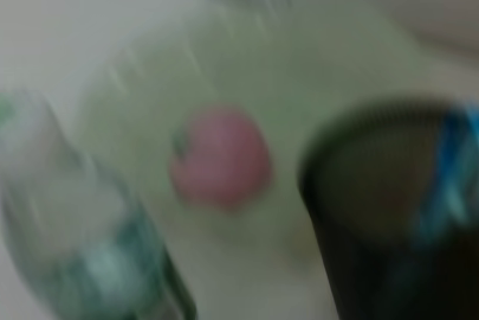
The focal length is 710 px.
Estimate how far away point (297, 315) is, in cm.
36.0
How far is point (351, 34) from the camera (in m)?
0.476
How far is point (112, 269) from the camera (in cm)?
28.9
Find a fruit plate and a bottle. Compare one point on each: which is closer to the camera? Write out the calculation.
Fruit plate: at (291, 65), depth ≈ 49.4 cm
Bottle: at (86, 247), depth ≈ 28.3 cm
Comparison: 28.3 < 49.4
Closer: bottle
